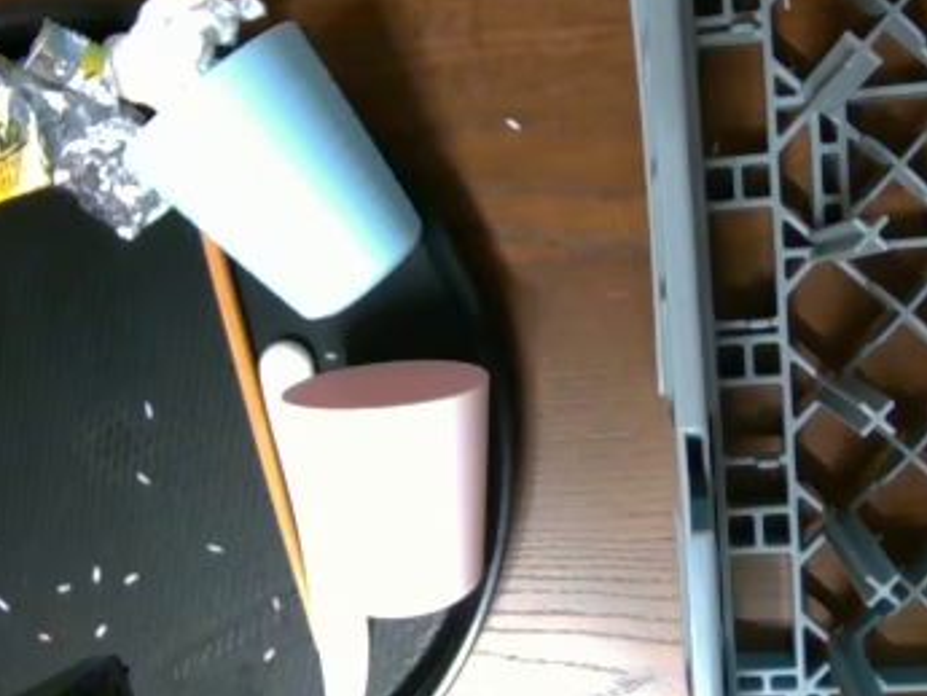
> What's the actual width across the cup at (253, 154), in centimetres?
That'd be about 8.6 centimetres.
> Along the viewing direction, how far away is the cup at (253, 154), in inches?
Roughly 11.6 inches from the viewpoint.
